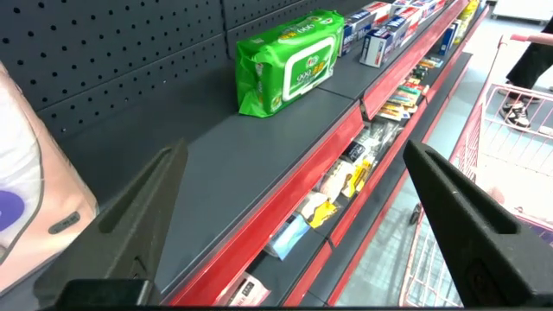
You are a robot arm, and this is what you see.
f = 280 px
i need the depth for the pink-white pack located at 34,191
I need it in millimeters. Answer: It's 240 millimeters away.
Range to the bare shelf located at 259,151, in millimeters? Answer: I'd say 383 millimeters.
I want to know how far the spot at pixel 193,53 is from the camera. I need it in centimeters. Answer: Roughly 54.3 centimeters from the viewpoint.
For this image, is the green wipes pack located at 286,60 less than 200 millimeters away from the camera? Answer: No.
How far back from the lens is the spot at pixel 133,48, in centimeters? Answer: Depth: 45.2 centimeters.
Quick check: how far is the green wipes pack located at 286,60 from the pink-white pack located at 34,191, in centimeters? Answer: About 30.9 centimeters, straight-line.
